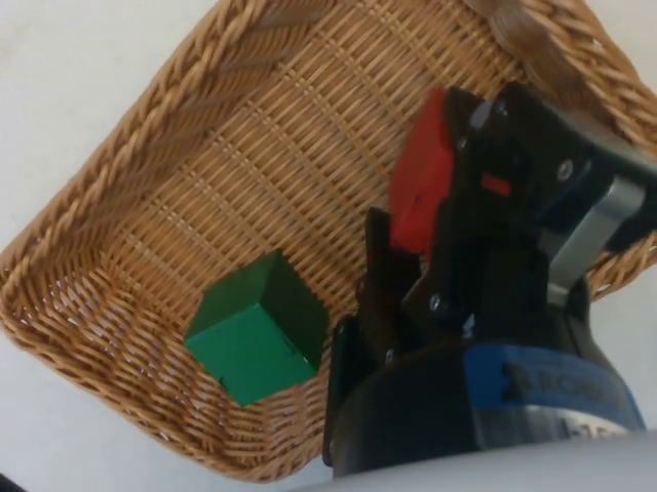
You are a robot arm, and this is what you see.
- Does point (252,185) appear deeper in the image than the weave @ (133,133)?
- Yes
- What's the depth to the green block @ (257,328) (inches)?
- 11.8 inches
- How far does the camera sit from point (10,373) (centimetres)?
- 43.7 centimetres
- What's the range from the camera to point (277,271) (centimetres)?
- 32.1 centimetres
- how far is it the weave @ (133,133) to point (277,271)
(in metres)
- 0.100 metres
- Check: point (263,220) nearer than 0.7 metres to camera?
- Yes
